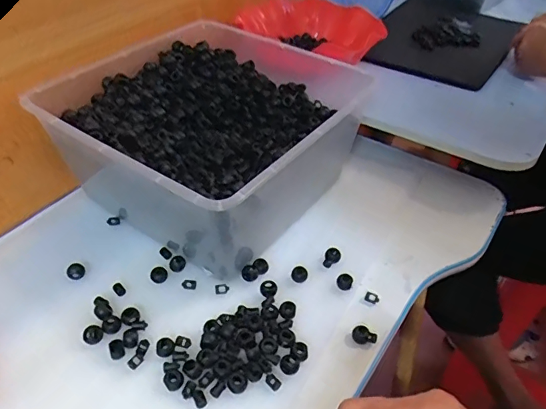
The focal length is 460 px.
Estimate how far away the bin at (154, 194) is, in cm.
57.0
